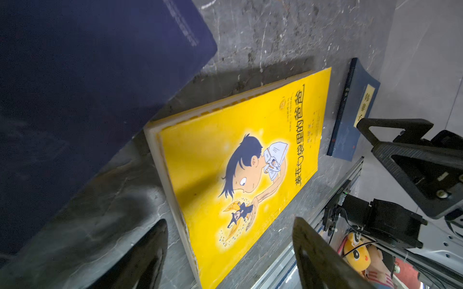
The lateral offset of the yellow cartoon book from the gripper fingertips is 0.004 m to the right.
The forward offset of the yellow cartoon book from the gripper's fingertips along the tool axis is 0.039 m.
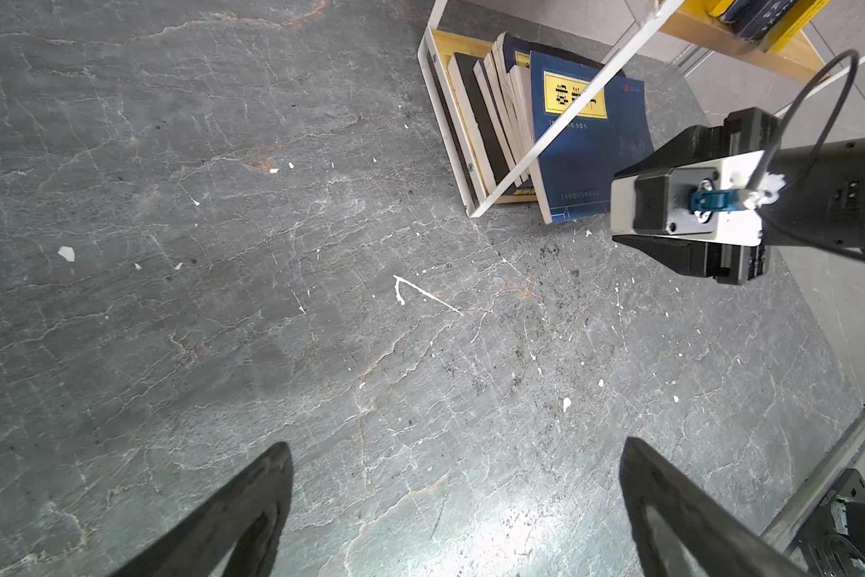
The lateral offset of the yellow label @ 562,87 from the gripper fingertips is 0.100 m to the right.
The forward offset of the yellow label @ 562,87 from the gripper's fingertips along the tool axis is 0.280 m.
